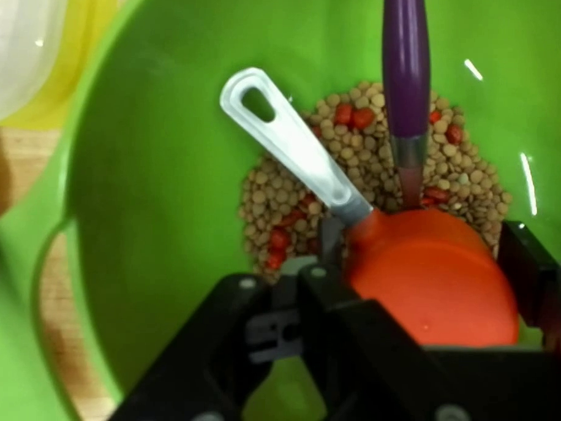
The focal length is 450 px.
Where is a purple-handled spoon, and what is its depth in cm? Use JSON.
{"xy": [405, 30], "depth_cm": 12.9}
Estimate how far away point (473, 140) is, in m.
0.19
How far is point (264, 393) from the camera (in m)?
0.17
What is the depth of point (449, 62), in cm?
18.2
